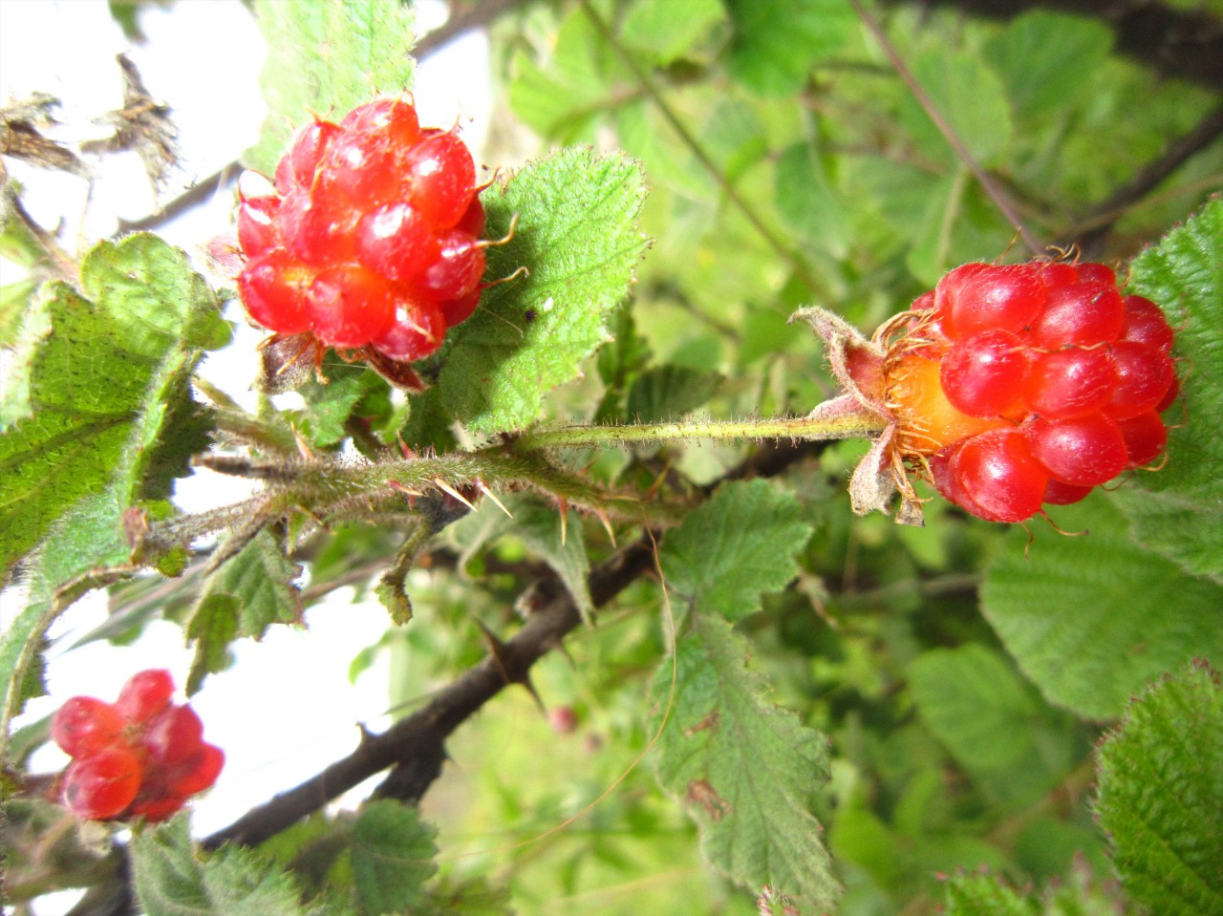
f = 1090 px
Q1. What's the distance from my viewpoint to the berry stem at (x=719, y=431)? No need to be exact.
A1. Its depth is about 2 in.

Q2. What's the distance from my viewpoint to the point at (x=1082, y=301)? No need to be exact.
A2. Its depth is about 2 in.

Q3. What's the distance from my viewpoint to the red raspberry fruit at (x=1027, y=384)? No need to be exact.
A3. Its depth is about 2 in.

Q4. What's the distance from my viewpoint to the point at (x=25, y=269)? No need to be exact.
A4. Its depth is about 3 in.

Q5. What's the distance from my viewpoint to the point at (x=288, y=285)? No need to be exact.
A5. Its depth is about 2 in.

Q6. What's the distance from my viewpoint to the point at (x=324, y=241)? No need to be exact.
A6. Its depth is about 2 in.

